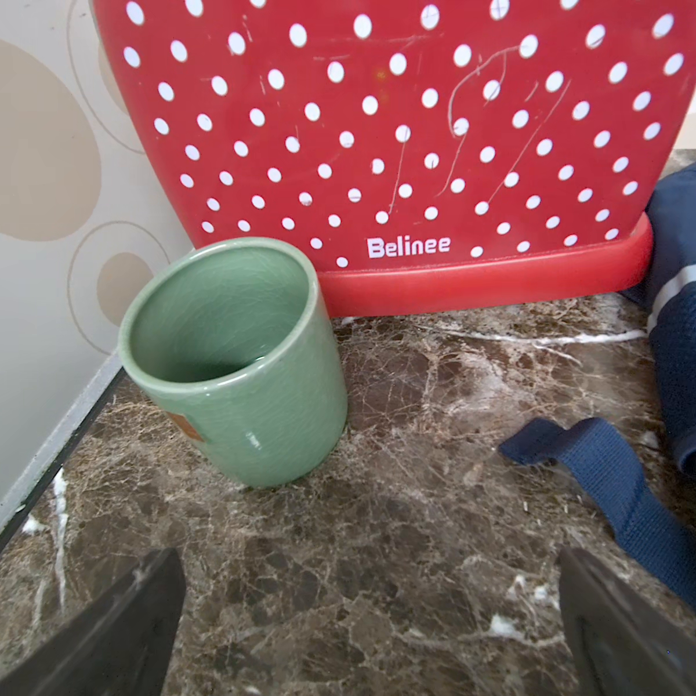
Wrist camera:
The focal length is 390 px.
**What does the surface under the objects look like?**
Brown marble with pale veins

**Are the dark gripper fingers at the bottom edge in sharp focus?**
No, they are blurry

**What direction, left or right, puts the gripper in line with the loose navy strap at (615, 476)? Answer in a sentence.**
The answer is right.

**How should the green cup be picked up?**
Gently, keeping it upright

